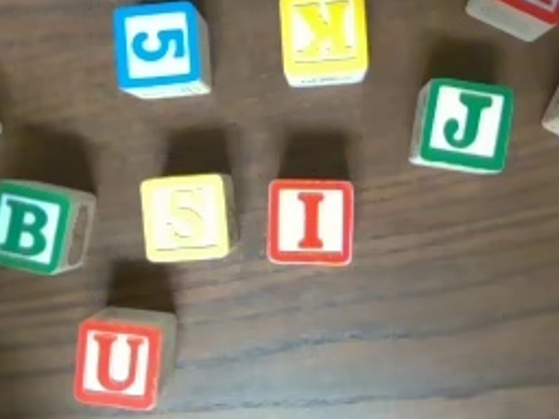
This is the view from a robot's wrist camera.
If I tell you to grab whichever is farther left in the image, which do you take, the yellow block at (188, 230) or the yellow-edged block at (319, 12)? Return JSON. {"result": "the yellow block"}
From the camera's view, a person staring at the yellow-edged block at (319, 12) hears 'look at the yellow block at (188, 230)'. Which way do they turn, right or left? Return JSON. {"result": "left"}
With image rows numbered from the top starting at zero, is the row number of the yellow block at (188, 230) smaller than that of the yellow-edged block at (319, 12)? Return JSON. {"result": "no"}
